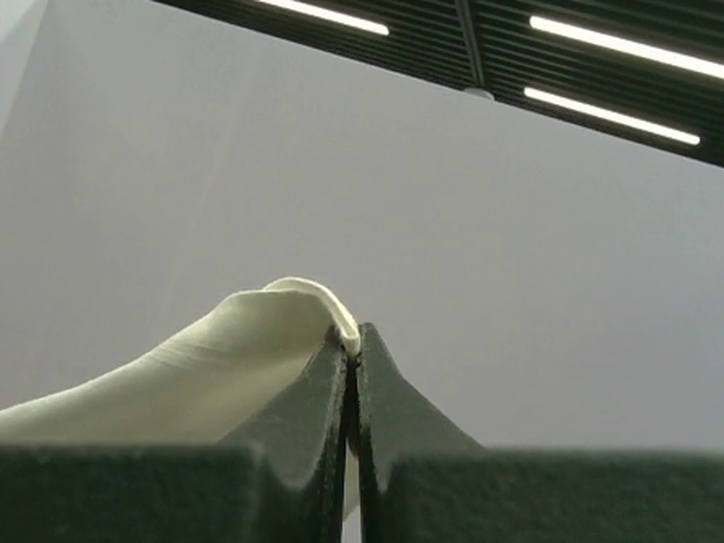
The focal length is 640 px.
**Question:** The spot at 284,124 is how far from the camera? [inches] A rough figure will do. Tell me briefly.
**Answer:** The z-distance from the camera to the spot at 284,124 is 37 in.

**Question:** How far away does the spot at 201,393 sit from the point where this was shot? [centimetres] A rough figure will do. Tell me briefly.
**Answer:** Measured from the camera, the spot at 201,393 is 16 cm away.

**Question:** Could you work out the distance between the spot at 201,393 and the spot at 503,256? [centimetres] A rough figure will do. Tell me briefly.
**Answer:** The spot at 503,256 lies at a distance from the spot at 201,393 of about 73 cm.

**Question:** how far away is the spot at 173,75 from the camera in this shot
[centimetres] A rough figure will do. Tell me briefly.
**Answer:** The estimated depth of the spot at 173,75 from the camera is 99 cm.

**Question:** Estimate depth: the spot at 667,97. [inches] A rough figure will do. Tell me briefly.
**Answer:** The camera is separated from the spot at 667,97 by 120 in.

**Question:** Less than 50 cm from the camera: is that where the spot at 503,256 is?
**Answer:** no

